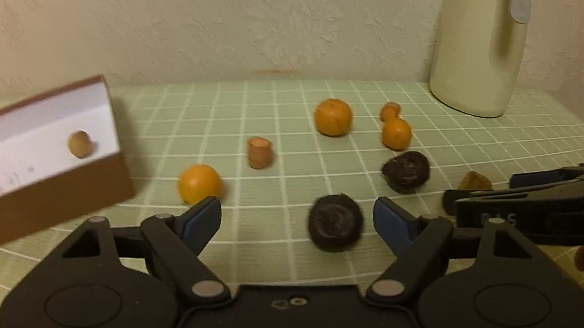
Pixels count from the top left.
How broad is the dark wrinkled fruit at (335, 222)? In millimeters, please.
37 millimeters.
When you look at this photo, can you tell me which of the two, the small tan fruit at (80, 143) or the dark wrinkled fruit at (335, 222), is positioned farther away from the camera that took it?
The small tan fruit.
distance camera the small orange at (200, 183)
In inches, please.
8.4 inches.
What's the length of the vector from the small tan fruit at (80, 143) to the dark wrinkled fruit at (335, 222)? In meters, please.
0.257 meters.
